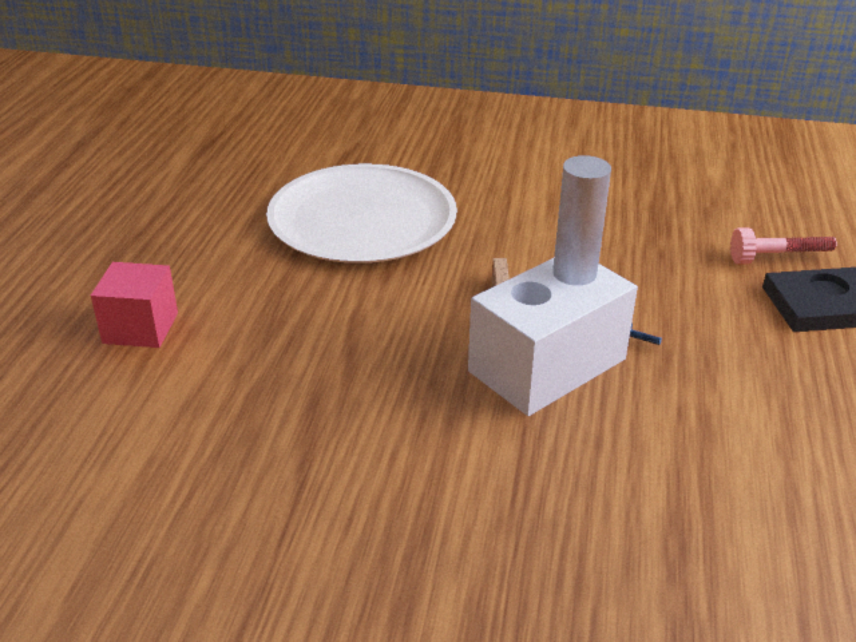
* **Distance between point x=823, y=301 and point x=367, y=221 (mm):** 304
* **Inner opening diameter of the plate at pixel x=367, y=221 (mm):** 123
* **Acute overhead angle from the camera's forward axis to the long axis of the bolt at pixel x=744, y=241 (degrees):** 86
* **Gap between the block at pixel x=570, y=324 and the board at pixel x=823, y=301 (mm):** 109
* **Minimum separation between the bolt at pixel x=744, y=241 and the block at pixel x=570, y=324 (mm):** 128
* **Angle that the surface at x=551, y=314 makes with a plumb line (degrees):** 90
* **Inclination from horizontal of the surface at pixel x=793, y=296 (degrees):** 1
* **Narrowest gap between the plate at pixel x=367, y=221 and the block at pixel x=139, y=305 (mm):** 89
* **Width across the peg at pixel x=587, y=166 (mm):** 25
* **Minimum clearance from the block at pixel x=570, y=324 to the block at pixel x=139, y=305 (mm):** 182
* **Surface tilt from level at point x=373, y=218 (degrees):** 0
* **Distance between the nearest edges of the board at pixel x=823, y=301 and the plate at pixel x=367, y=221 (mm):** 207
